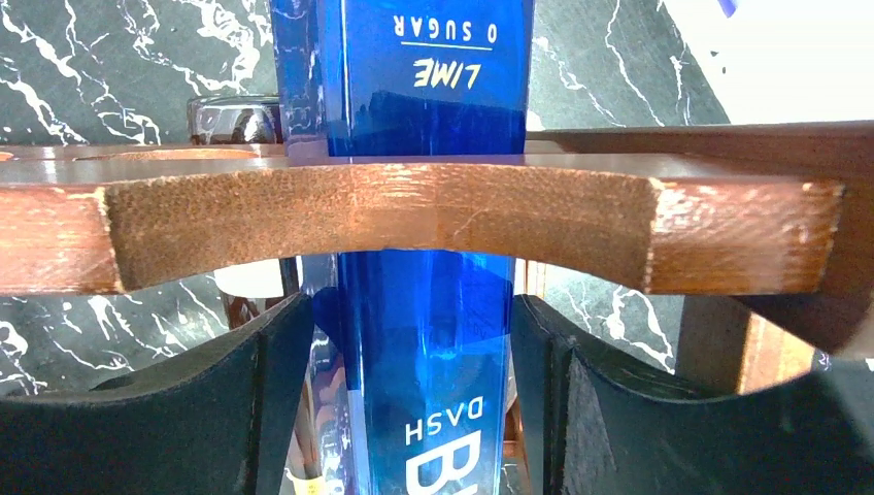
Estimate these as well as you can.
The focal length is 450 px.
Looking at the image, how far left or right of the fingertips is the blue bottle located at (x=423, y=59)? right 0.5 cm
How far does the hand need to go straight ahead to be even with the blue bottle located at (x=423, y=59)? 1.4 cm
